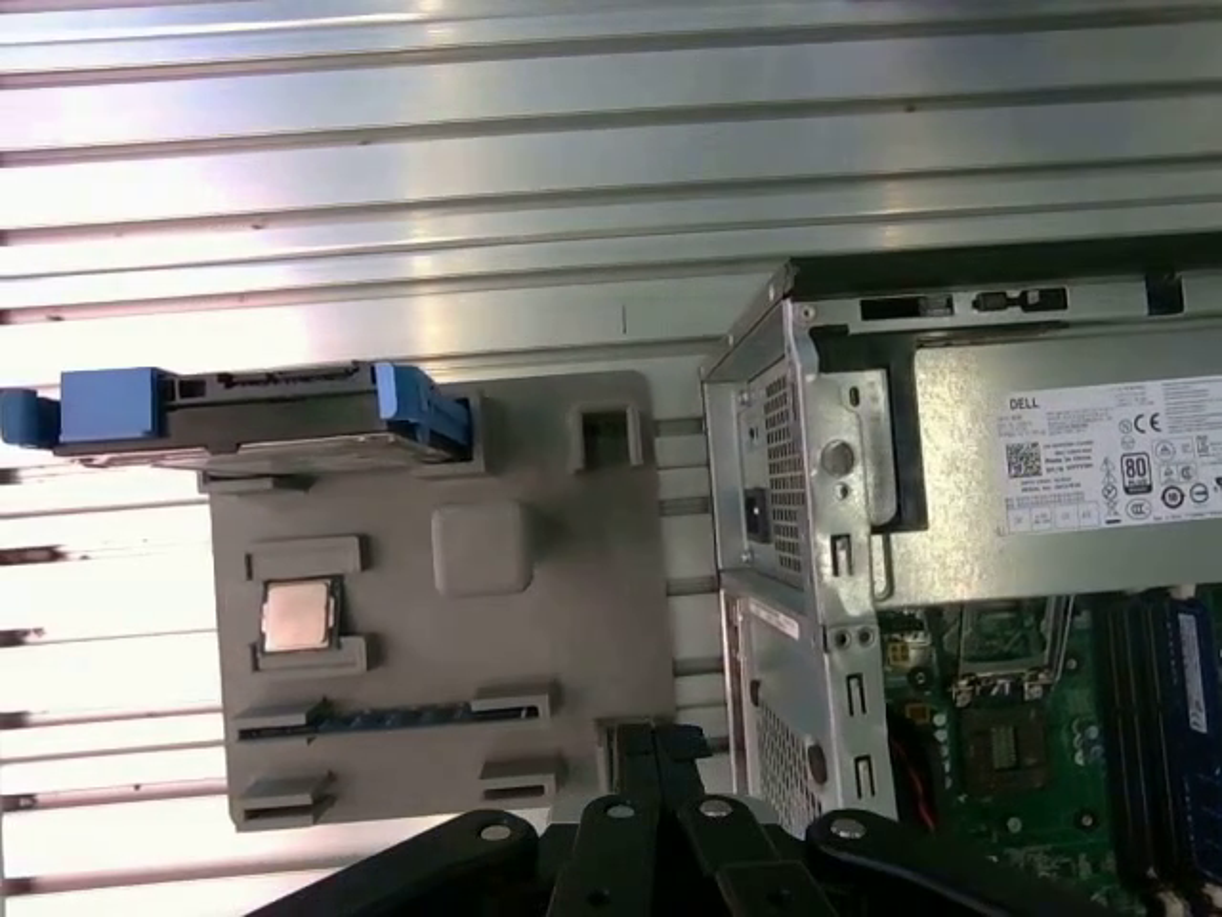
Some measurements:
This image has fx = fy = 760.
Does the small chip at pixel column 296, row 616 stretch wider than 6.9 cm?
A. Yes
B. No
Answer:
B
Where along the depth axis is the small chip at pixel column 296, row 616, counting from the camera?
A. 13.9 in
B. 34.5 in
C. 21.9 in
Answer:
A
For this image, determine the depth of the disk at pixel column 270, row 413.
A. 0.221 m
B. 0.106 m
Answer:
A
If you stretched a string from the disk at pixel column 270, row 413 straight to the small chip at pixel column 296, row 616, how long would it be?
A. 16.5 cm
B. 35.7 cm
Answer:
A
